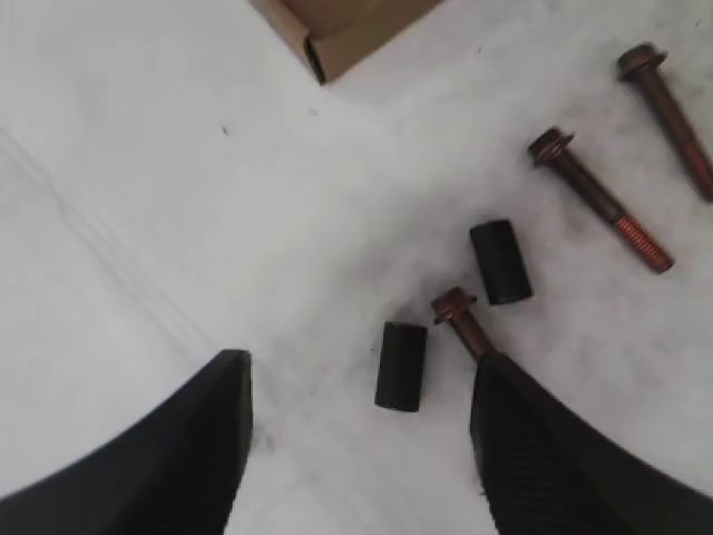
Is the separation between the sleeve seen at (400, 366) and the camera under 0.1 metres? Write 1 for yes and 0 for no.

0

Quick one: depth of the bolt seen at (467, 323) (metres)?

0.222

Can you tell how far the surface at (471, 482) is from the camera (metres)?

0.220

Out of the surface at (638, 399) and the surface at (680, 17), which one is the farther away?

surface at (680, 17)

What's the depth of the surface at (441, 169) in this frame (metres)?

0.251

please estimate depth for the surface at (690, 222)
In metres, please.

0.234

